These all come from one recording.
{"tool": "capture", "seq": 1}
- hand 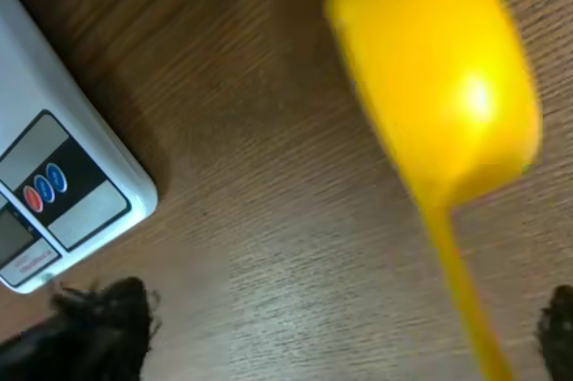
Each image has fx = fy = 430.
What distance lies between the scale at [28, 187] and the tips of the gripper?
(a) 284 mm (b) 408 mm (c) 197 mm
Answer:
c
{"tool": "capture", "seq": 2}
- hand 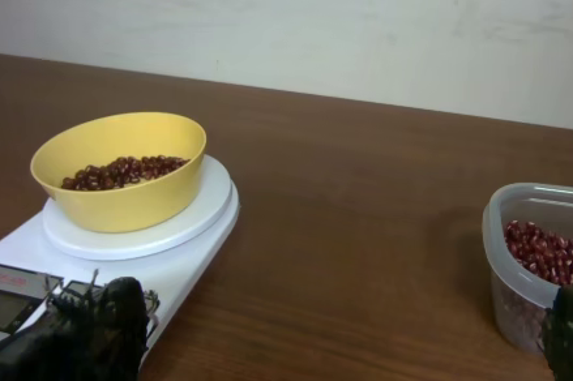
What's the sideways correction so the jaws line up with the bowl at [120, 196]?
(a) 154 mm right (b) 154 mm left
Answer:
b
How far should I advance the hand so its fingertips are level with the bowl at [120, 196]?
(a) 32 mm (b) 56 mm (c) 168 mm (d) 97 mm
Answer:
c
